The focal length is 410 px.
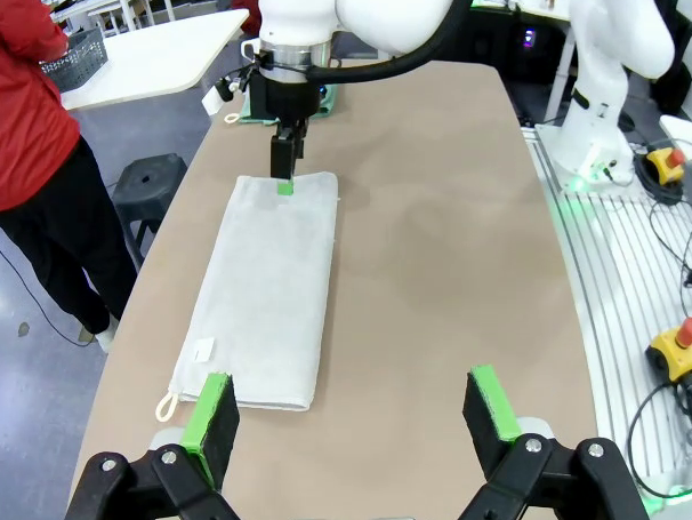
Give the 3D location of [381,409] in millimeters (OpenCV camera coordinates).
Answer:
(38, 159, 420)

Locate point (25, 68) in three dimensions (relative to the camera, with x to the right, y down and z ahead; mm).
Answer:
(-653, -394, 592)

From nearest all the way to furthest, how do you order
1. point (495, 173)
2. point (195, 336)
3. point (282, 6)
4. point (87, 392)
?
point (282, 6), point (195, 336), point (495, 173), point (87, 392)

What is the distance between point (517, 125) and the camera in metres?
0.720

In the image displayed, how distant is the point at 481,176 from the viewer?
0.632m

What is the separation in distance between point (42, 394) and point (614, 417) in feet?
6.244

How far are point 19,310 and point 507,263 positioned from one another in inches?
84.18

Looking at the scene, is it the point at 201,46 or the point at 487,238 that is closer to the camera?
the point at 487,238

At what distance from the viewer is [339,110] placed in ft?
2.524

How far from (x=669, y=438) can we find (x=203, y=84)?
142.7 cm

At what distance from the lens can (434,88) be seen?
0.808 metres

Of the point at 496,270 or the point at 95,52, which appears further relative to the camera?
the point at 95,52

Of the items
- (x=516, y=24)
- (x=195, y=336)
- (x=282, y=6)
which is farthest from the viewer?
(x=516, y=24)

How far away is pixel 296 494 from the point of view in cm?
36.8

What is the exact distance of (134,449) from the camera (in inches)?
15.59

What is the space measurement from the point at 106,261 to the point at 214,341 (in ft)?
2.338

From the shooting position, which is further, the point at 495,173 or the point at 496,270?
the point at 495,173

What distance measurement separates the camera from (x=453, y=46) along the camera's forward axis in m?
1.744

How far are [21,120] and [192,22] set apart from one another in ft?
2.843

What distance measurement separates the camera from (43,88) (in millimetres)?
665

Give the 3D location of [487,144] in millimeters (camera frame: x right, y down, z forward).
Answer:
(249, -205, 685)

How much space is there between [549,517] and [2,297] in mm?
2417

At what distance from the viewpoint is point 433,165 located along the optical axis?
25.72 inches
